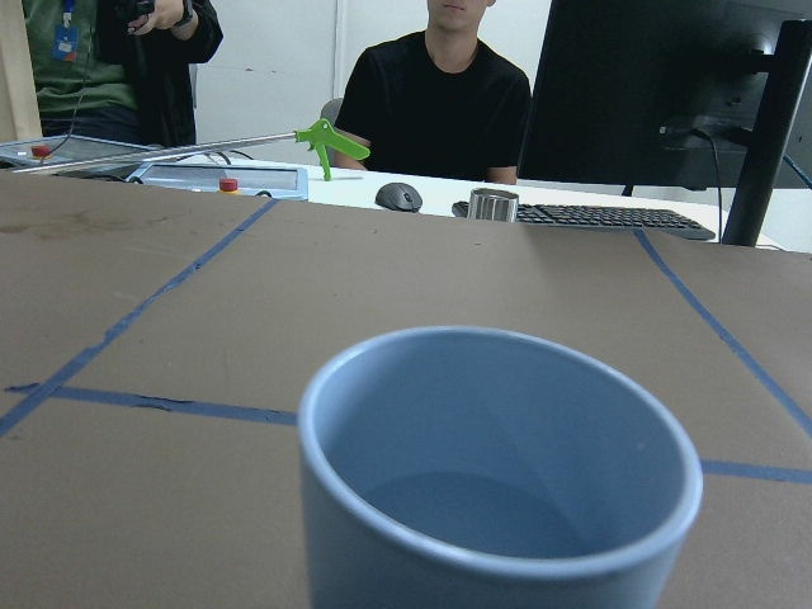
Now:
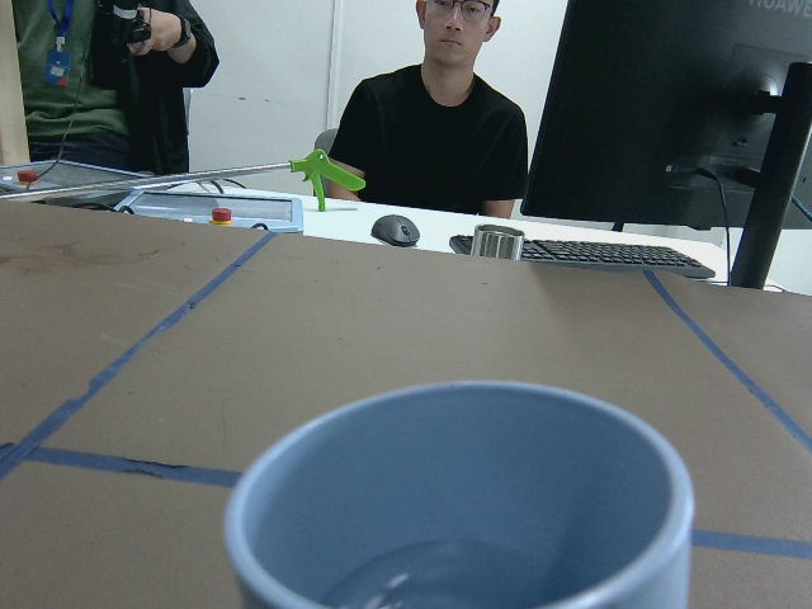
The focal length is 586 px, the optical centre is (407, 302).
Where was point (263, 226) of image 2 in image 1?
[267, 194]
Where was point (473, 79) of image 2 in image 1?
[477, 45]
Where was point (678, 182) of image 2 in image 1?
[672, 143]
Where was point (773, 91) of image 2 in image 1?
[766, 50]
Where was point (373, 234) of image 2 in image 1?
[377, 201]
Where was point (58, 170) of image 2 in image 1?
[70, 145]
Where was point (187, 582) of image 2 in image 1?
[192, 492]
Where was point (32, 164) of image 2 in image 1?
[44, 139]
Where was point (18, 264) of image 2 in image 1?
[36, 231]
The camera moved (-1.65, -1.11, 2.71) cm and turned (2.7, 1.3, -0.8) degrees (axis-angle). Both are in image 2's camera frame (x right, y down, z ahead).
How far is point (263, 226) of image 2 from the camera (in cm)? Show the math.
Same point in image 1: (267, 194)
Lens distortion: small
Corrected for the turn = (267, 194) rotated by (-2.7, -1.3, 0.8) degrees = (255, 220)
Disparity in x = 255 - 263 = -8 px, too small to triangulate
Estimated depth ~ 92.2 cm
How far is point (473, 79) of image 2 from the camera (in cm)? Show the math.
Same point in image 1: (477, 45)
Lens distortion: small
Corrected for the turn = (477, 45) rotated by (-2.7, -1.3, 0.8) degrees = (466, 79)
Disparity in x = 466 - 473 = -7 px, too small to triangulate
Estimated depth ~ 148.1 cm
